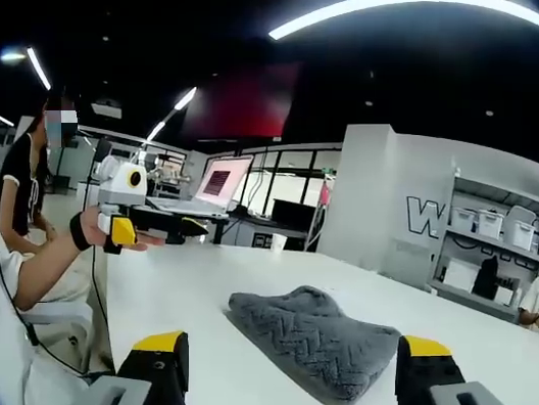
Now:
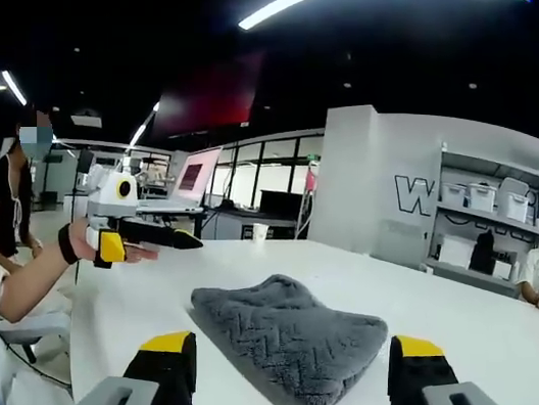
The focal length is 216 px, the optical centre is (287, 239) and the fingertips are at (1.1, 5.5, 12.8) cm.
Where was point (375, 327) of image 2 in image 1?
[392, 336]
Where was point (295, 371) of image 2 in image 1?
[334, 366]
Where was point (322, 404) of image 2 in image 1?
[355, 393]
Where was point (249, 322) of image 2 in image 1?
[292, 325]
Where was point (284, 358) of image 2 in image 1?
[324, 356]
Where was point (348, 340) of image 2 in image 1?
[373, 343]
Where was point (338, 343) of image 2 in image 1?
[366, 345]
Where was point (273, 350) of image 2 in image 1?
[314, 349]
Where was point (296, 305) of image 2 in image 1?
[325, 313]
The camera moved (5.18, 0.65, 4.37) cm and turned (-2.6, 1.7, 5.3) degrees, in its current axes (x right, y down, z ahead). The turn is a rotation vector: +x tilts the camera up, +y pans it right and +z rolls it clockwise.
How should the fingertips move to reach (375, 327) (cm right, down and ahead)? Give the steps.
In image 1: (392, 336)
Lens distortion: too large to triangulate
Depth by eye ~ 24.7 cm
Right of the camera ~ 11.4 cm
Down from the camera ~ 11.5 cm
Offset = (right, down, depth) - fingertips = (11.4, 11.5, 24.7) - (1.1, 5.5, 12.8) = (10.3, 6.0, 11.9) cm
Between the fingers? no
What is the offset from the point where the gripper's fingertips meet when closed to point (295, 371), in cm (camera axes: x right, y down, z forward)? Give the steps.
In image 1: (334, 366)
Lens distortion: too large to triangulate
Depth by eye ~ 17.4 cm
Right of the camera ~ 0.7 cm
Down from the camera ~ 12.3 cm
Offset = (right, down, depth) - fingertips = (0.7, 12.3, 17.4) - (1.1, 5.5, 12.8) = (-0.4, 6.8, 4.6) cm
Between the fingers? no
